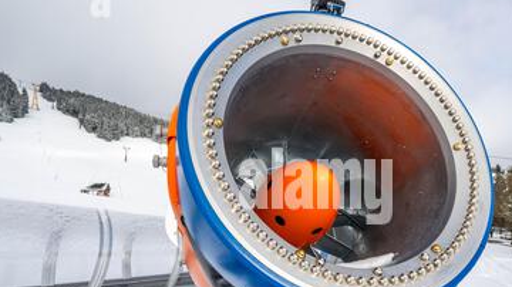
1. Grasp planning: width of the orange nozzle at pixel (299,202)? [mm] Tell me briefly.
The orange nozzle at pixel (299,202) measures 239mm across.
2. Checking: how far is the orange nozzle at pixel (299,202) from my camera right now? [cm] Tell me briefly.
The camera is separated from the orange nozzle at pixel (299,202) by 121cm.
